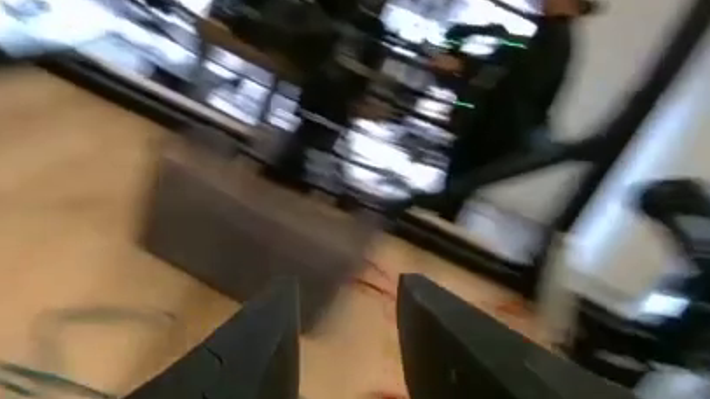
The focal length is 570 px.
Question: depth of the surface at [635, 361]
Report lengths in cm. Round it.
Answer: 83 centimetres

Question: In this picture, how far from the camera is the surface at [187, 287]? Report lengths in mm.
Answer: 432 millimetres

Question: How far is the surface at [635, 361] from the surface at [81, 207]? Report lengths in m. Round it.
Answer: 0.76 metres

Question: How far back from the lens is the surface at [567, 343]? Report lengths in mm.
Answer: 710 millimetres

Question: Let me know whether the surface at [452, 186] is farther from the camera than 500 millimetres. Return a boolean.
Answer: True

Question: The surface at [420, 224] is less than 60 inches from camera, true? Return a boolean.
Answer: True

